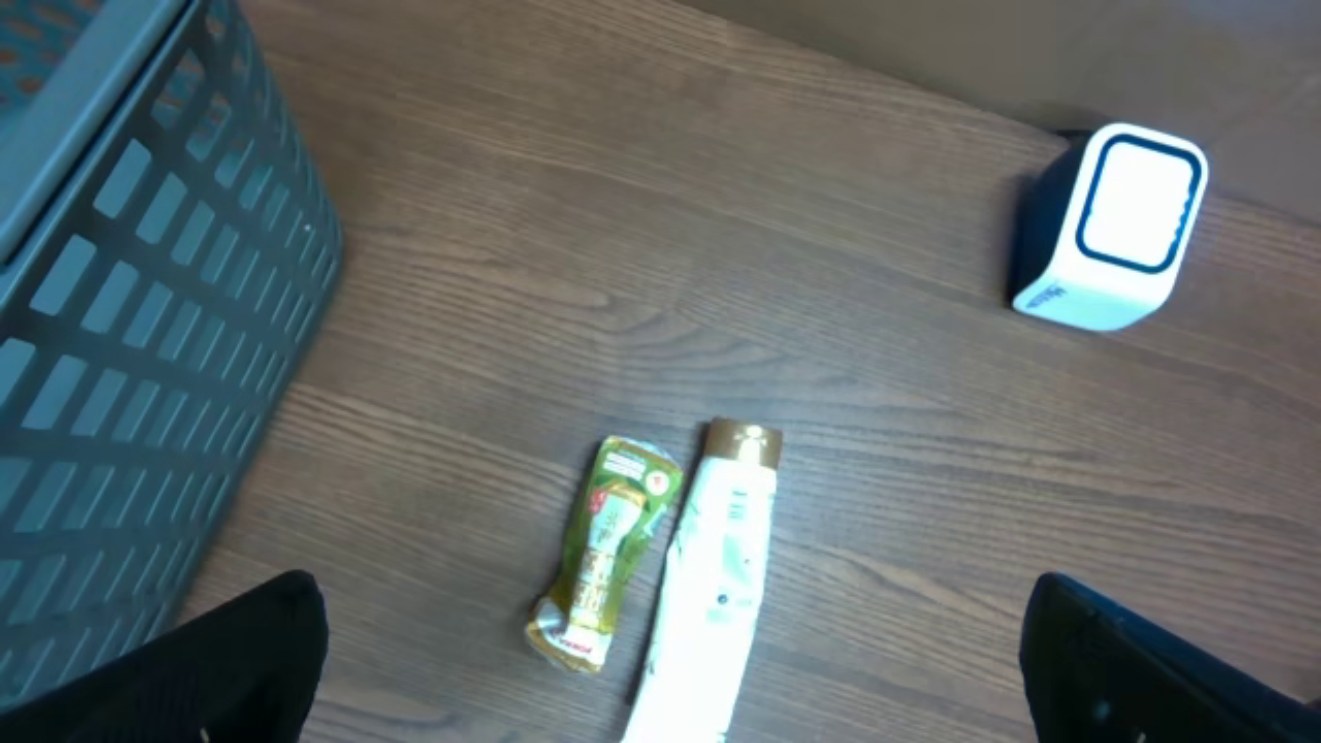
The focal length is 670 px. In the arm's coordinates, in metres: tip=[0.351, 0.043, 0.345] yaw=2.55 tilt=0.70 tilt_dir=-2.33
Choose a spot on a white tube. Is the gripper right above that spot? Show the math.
White tube: at (713, 585)
Going straight down, the gripper lands at: (588, 553)
Gap right in the picture ≈ 0.076 m
Gap up in the picture ≈ -0.019 m
Picture right, in the arm's axes = (cos(yaw), sin(yaw)) = (cos(2.55), sin(2.55)) = (-0.830, 0.558)
Picture up, in the arm's axes = (-sin(yaw), cos(yaw)) = (-0.558, -0.830)
Move = gap right * picture right + gap up * picture up = 0.076 * (-0.830, 0.558) + (-0.019) * (-0.558, -0.830) = (-0.052, 0.058) m
Goal = tip + move = (0.351, 0.043) + (-0.052, 0.058) = (0.299, 0.101) m
Length of the move = sqrt((-0.052)^2 + 0.058^2) = 0.078 m
Lined up (within 0.02 m)? 0.078 >= 0.02, so no
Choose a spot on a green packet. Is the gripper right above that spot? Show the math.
Green packet: at (634, 481)
Going straight down, the gripper lands at: (588, 553)
Gap right in the picture ≈ 0.027 m
Gap up in the picture ≈ 0.041 m
Picture right, in the arm's axes = (cos(yaw), sin(yaw)) = (cos(2.55), sin(2.55)) = (-0.830, 0.558)
Picture up, in the arm's axes = (-sin(yaw), cos(yaw)) = (-0.558, -0.830)
Move = gap right * picture right + gap up * picture up = 0.027 * (-0.830, 0.558) + 0.041 * (-0.558, -0.830) = (-0.045, -0.019) m
Goal = tip + move = (0.351, 0.043) + (-0.045, -0.019) = (0.306, 0.024) m
Length of the move = sqrt((-0.045)^2 + (-0.019)^2) = 0.049 m
Lined up (within 0.02 m)? 0.049 >= 0.02, so no
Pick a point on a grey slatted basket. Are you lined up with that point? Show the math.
Grey slatted basket: at (172, 240)
Going straight down, the gripper lands at: (588, 553)
Gap right in the picture ≈ -0.167 m
Gap up in the picture ≈ 0.117 m
Picture right, in the arm's axes = (cos(yaw), sin(yaw)) = (cos(2.55), sin(2.55)) = (-0.830, 0.558)
Picture up, in the arm's axes = (-sin(yaw), cos(yaw)) = (-0.558, -0.830)
Move = gap right * picture right + gap up * picture up = -0.167 * (-0.830, 0.558) + 0.117 * (-0.558, -0.830) = (0.073, -0.190) m
Goal = tip + move = (0.351, 0.043) + (0.073, -0.190) = (0.424, -0.147) m
Length of the move = sqrt(0.073^2 + (-0.190)^2) = 0.204 m
Lined up (within 0.02 m)? 0.204 >= 0.02, so no
